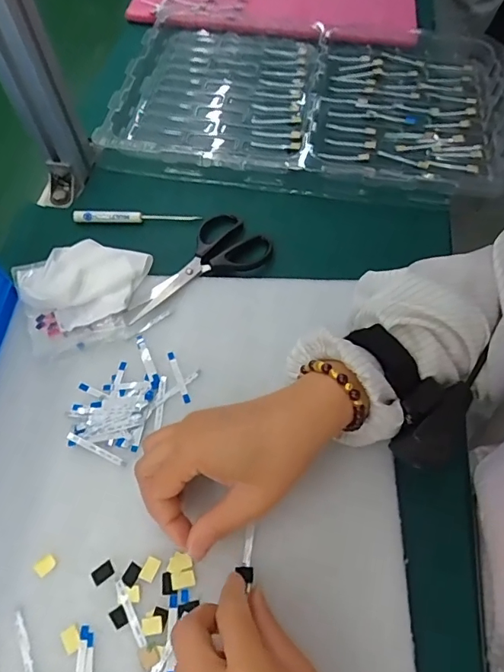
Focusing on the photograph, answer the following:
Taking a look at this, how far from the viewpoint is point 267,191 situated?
0.53 meters

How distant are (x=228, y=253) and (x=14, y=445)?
24.7 centimetres

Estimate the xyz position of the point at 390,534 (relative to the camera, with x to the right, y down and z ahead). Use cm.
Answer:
(9.9, 14.3, 33.9)

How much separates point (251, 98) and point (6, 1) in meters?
0.29

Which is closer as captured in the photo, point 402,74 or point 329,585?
point 329,585

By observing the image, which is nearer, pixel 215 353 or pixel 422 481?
pixel 422 481

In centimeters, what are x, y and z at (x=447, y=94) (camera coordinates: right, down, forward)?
(24.2, -29.9, 58.1)

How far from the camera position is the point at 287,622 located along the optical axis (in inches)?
12.51

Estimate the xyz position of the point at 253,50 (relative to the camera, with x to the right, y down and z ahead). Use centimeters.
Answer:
(0.2, -39.1, 65.5)

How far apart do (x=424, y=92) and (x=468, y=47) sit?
0.09 metres

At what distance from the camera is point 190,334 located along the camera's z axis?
42.7cm

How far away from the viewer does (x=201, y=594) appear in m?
0.32

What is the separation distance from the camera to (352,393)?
31.9 centimetres

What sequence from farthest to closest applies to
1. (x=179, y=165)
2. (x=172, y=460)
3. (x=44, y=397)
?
(x=179, y=165) → (x=44, y=397) → (x=172, y=460)

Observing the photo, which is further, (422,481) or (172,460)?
(422,481)

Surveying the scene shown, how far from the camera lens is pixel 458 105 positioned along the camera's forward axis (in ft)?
1.89

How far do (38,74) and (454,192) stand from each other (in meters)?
0.42

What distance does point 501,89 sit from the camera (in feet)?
1.81

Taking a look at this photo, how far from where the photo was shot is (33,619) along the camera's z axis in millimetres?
318

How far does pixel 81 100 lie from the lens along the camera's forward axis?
0.74 metres

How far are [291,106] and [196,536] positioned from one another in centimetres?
51.1

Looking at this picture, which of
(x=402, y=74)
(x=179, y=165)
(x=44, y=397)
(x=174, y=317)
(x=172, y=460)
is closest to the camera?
(x=172, y=460)

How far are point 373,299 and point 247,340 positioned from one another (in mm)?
119
